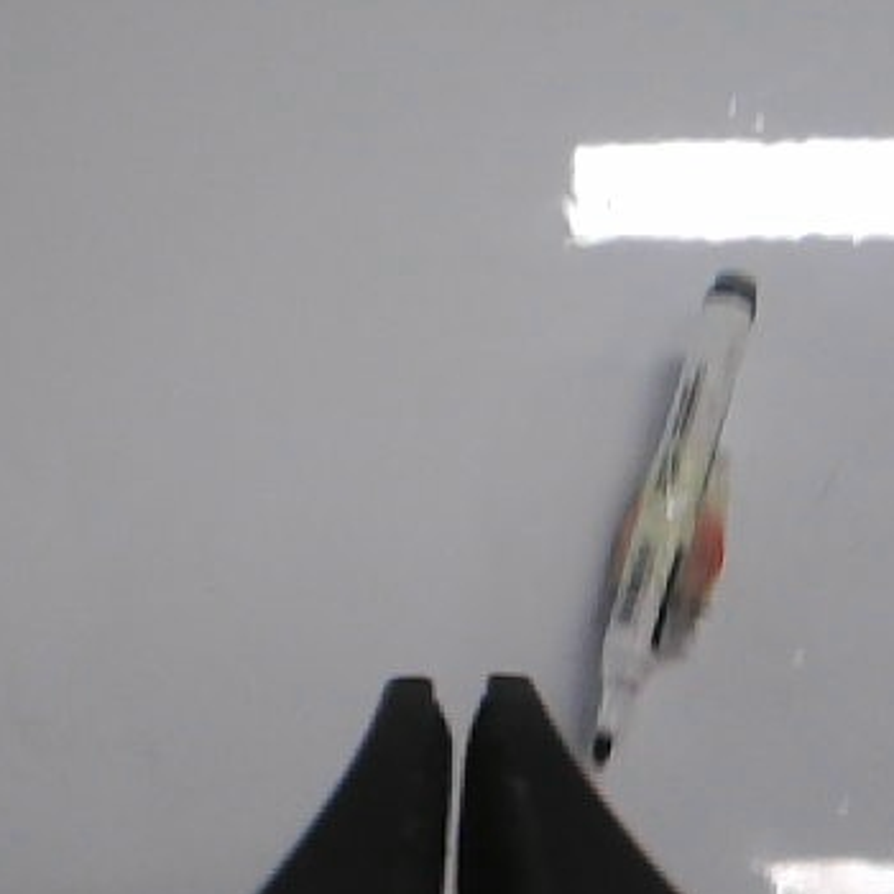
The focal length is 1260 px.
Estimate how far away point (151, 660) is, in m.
0.348
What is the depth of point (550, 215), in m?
0.401
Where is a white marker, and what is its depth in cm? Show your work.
Position in the image: (667, 568)
Endpoints: (601, 761), (755, 301)
Size in the image = √((755 − 601)² + (761 − 301)²) = 485 px
Actual size ≈ 13.9 cm
Distance from the camera = focal length × actual size / size in the image = 1260 × 13.9 / 485 = 36.1 cm
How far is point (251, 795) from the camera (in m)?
0.336
